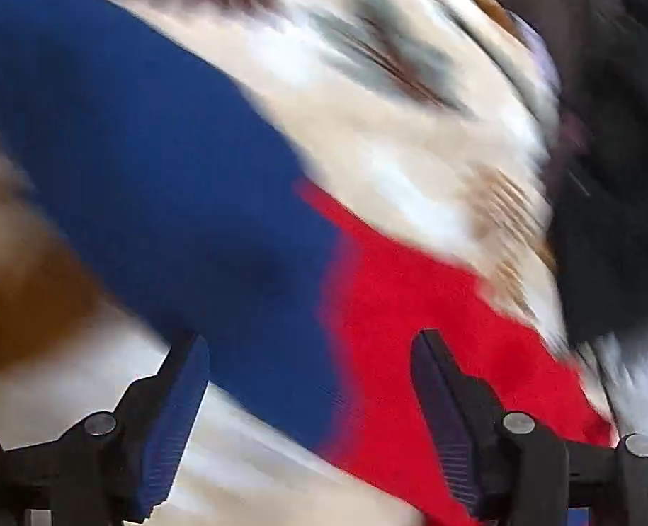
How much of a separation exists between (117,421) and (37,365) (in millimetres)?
55

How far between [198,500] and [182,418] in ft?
0.190

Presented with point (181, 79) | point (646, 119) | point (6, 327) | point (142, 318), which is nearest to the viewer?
point (6, 327)

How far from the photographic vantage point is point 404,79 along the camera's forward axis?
0.280 m

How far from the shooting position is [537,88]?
38.9cm

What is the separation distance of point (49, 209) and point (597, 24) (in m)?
0.542

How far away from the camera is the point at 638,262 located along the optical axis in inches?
14.25

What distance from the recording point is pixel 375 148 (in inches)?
9.59

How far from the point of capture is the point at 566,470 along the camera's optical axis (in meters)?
0.062

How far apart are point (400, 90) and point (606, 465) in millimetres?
255

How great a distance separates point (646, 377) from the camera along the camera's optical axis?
1.368ft

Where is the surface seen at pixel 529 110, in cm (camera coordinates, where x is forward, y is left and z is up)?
(40.0, -21.6, 15.5)

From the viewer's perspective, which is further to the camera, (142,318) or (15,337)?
(142,318)

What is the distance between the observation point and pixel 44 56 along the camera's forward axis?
118mm

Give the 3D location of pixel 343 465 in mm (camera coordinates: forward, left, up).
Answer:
(172, -9, -87)

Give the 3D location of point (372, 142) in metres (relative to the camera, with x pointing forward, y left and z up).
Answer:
(0.242, -0.028, 0.069)

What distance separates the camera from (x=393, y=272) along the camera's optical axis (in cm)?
22.1

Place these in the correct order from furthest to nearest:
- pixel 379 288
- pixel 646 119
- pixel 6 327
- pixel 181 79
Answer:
pixel 646 119
pixel 379 288
pixel 181 79
pixel 6 327

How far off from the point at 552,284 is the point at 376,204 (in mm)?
269

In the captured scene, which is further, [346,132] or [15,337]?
[346,132]

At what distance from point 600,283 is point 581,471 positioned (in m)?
0.393

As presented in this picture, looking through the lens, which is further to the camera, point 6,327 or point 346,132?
point 346,132

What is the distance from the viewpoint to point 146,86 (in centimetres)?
14.3
